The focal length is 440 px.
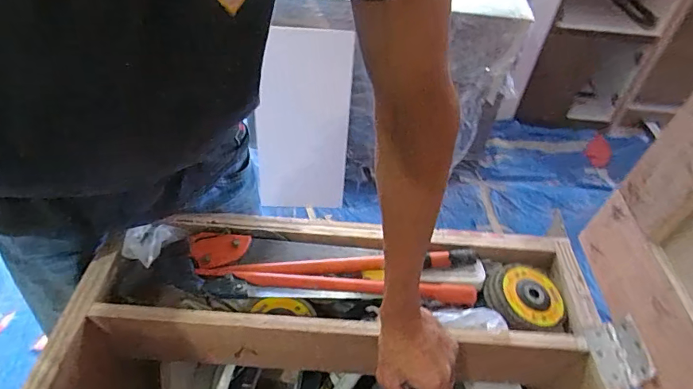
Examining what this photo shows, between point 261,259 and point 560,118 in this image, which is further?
point 560,118

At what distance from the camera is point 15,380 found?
115.3 centimetres

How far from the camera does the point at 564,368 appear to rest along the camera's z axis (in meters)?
0.576

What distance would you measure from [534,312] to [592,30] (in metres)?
1.960

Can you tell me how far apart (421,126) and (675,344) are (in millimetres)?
381

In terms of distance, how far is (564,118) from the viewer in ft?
6.795

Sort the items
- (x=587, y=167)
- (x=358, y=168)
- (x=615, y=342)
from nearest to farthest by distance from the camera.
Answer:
1. (x=615, y=342)
2. (x=358, y=168)
3. (x=587, y=167)

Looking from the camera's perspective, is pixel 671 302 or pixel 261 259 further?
pixel 261 259

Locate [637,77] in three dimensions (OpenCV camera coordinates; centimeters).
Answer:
(124.7, -50.2, 189.4)

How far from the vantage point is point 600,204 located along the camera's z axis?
1.743m

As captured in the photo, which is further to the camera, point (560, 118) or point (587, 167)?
point (560, 118)

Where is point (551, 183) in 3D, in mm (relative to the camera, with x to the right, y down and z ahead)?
(831, -44, 1796)

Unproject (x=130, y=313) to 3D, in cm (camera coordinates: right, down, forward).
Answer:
(-25.9, 14.3, 53.2)

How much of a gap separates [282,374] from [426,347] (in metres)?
0.329

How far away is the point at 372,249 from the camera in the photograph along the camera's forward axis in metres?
0.624

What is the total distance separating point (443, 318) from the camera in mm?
547

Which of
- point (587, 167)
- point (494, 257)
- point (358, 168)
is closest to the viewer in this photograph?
point (494, 257)

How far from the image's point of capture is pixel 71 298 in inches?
20.91

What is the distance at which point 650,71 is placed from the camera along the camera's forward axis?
1.869m

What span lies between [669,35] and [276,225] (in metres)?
1.945

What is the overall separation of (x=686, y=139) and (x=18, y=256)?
768 mm

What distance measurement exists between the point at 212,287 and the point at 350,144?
101.6 centimetres

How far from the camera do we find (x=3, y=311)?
4.188ft
